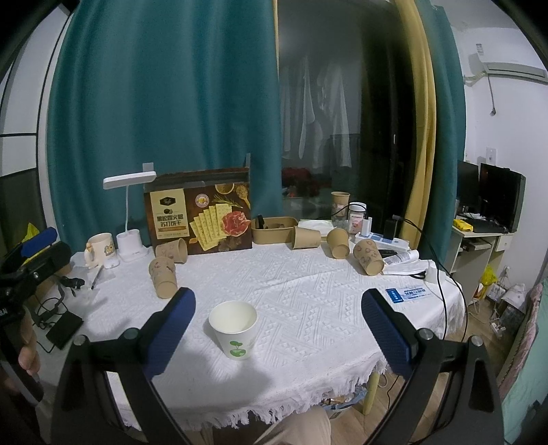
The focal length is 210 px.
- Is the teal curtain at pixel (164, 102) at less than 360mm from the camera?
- no
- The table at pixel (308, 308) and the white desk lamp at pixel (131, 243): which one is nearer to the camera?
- the table
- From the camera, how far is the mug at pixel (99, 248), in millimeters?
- 511mm
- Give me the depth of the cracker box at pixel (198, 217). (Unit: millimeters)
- 618mm
